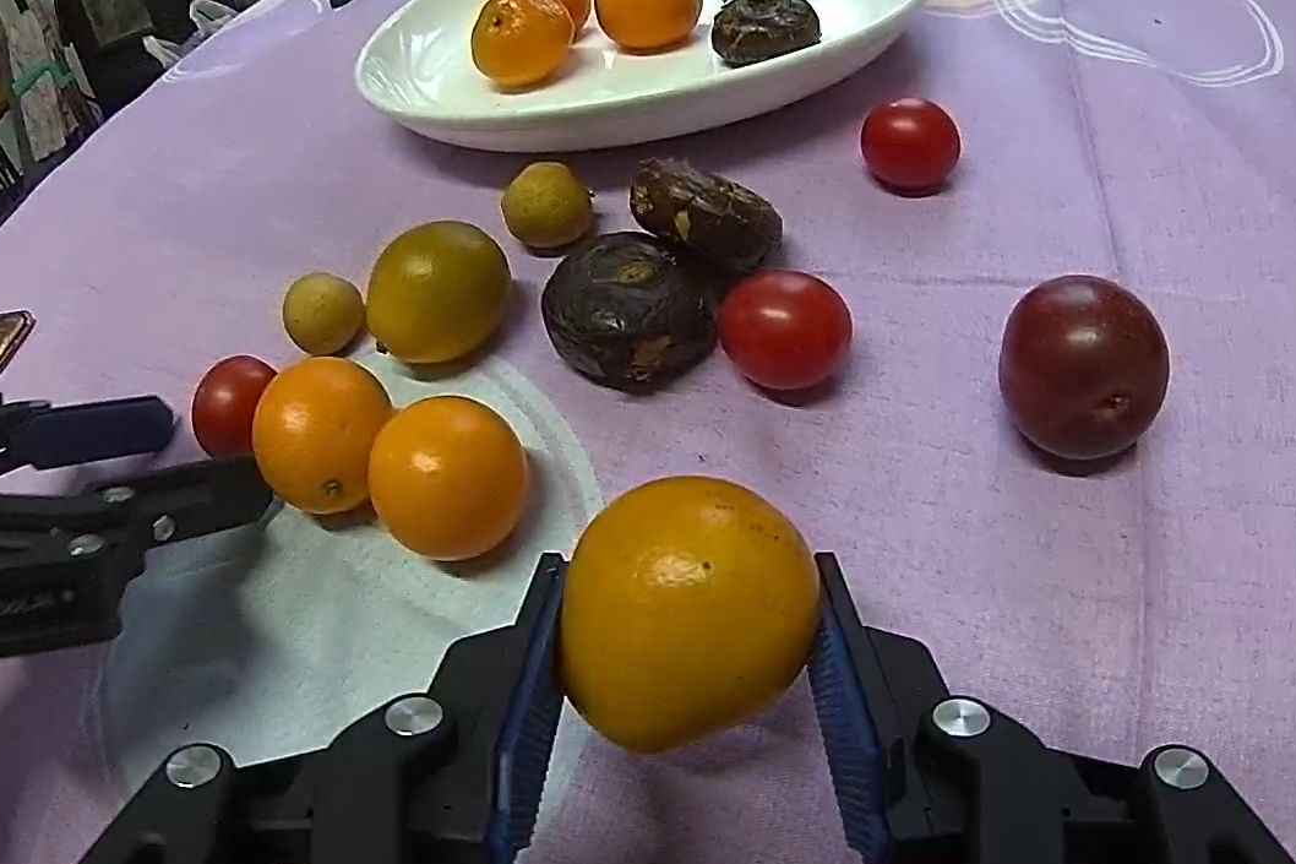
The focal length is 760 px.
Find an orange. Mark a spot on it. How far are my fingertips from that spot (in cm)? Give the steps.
Where the fingertips would meet: at (696, 592), depth ≈ 12.9 cm
Orange: at (690, 609), depth ≈ 9.3 cm
Ahead = object depth - fingertip depth = 9.3 - 12.9 = -3.6 cm
Right of the fingertips ≈ -0.1 cm
Down from the fingertips ≈ -0.8 cm
Total distance = sqrt(ahead^2 + right^2 + down^2) = sqrt((-3.6)^2 + (-0.1)^2 + (-0.8)^2) = 3.7 cm
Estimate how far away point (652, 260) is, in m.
0.188
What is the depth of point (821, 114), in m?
0.256
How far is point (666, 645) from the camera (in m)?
0.093
